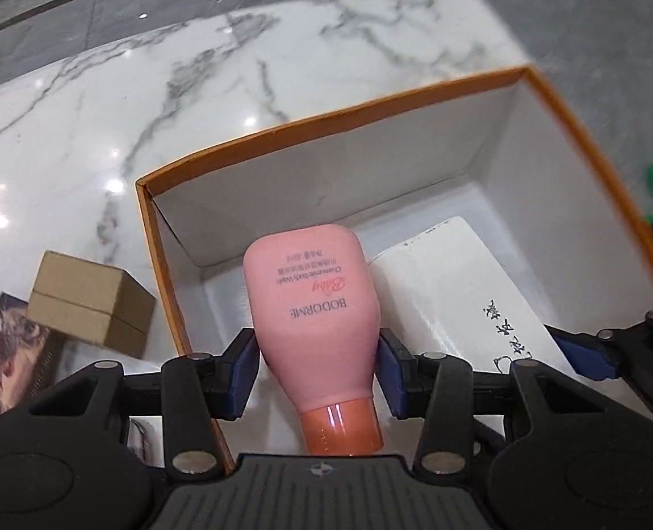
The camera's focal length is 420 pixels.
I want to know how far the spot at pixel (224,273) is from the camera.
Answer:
Approx. 24.0 centimeters
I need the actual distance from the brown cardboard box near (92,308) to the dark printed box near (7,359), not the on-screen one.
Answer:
Approx. 8.1 centimeters
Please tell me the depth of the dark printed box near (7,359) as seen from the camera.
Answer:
Approx. 19.4 centimeters
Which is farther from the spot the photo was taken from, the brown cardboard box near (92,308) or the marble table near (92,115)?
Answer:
The marble table
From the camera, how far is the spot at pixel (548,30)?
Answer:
Approx. 98.5 centimeters
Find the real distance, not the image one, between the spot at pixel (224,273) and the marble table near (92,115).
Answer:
Approx. 16.6 centimeters
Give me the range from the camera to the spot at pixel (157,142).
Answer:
Approx. 26.2 centimeters
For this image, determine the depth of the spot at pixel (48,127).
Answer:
Approx. 26.3 centimeters
